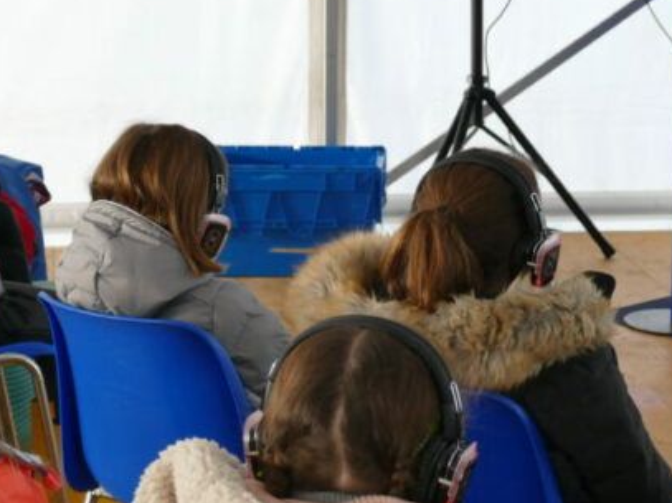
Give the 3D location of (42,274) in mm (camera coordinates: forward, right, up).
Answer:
(5738, -914, -72)

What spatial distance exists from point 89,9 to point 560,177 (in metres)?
2.05

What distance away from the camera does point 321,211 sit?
6.63 meters

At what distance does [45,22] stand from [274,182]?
1360 millimetres

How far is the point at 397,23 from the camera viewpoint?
7452mm

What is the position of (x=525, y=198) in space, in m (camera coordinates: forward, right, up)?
(2.84, 0.29, 0.08)

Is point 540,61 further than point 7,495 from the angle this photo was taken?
Yes

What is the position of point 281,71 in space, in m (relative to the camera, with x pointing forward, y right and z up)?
(7.47, -0.22, 0.73)

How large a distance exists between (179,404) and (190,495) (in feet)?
4.18

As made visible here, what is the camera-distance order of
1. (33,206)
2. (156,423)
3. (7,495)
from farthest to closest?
(33,206)
(156,423)
(7,495)

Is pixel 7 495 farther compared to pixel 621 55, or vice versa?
pixel 621 55

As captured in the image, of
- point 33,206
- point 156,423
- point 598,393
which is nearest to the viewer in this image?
point 598,393

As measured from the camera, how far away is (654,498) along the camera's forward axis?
2718 millimetres

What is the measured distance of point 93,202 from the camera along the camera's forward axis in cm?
347

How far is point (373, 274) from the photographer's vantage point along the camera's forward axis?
9.27ft

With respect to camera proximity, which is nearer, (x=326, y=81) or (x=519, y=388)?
(x=519, y=388)

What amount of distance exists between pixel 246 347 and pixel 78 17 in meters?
4.20

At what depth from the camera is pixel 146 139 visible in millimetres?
3381

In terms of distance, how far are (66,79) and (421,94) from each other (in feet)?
4.70

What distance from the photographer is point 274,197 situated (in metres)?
6.63

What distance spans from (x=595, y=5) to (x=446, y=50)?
2.08ft

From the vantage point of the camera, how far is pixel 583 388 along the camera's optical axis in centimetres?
268

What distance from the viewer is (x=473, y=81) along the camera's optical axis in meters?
6.52
